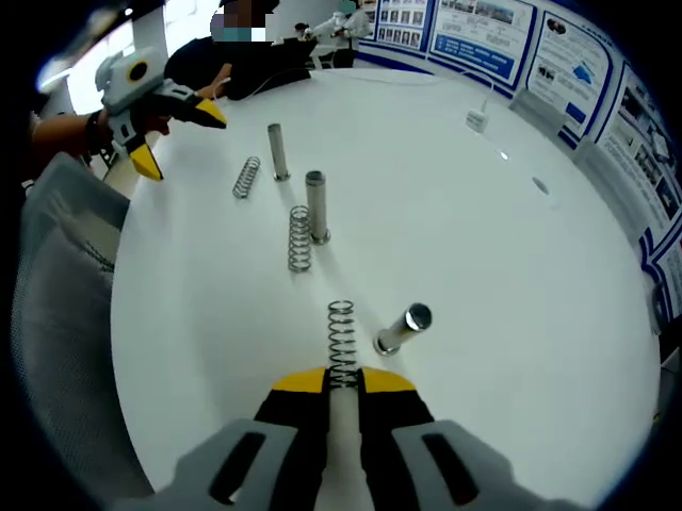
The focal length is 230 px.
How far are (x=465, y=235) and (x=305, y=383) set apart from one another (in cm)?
17.2

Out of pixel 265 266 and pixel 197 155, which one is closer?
pixel 265 266

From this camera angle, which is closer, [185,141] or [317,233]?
[317,233]

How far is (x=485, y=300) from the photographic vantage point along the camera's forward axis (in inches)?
5.77

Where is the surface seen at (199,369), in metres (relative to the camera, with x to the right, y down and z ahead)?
(-0.095, 0.070, 0.112)

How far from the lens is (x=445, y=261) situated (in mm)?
163

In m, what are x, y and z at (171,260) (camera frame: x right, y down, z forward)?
(-0.150, -0.002, 0.152)

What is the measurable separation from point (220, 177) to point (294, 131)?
0.396ft

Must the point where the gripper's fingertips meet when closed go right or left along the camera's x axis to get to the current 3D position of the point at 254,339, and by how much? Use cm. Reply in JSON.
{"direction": "left", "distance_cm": 6.1}

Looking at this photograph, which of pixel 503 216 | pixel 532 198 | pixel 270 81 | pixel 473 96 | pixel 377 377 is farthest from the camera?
pixel 473 96

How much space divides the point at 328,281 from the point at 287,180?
11.6cm

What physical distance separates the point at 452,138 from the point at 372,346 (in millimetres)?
324

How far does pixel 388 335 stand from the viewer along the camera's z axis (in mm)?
108

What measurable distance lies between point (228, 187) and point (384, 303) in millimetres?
185

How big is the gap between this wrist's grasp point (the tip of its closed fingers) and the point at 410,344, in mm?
39

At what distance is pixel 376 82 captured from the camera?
44.2 cm

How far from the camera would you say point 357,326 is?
5.33 inches

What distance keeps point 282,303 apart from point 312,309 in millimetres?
20

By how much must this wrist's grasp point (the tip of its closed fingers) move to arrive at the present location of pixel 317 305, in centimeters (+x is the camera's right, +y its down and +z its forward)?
(-2.2, -3.5, 1.6)

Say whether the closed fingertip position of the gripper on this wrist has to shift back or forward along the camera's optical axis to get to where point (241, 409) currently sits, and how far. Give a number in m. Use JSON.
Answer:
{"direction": "back", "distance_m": 0.022}

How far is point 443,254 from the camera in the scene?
0.166 metres

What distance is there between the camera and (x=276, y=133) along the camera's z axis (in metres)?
0.160

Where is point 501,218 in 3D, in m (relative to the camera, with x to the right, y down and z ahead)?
(0.168, -0.048, 0.195)

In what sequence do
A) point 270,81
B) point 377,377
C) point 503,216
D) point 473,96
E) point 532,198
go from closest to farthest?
point 377,377 < point 503,216 < point 532,198 < point 270,81 < point 473,96

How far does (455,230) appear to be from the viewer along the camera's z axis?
0.180 meters

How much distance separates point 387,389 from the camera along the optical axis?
0.084 meters
